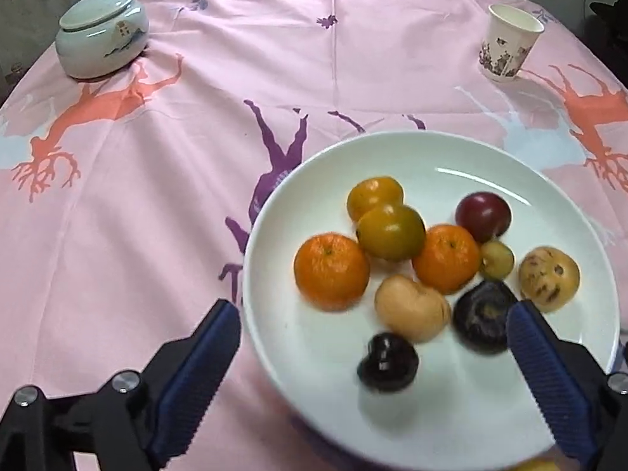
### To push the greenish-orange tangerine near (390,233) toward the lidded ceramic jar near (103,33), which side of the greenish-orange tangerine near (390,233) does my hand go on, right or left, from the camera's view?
Right

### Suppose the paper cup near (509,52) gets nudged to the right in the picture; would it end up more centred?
No

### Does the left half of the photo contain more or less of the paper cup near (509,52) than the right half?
Less

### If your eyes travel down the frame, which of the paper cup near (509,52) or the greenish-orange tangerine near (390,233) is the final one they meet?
The greenish-orange tangerine

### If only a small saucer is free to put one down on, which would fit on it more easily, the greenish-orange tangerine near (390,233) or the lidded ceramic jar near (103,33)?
The greenish-orange tangerine

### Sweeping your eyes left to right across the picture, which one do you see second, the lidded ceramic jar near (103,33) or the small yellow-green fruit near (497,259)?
The small yellow-green fruit

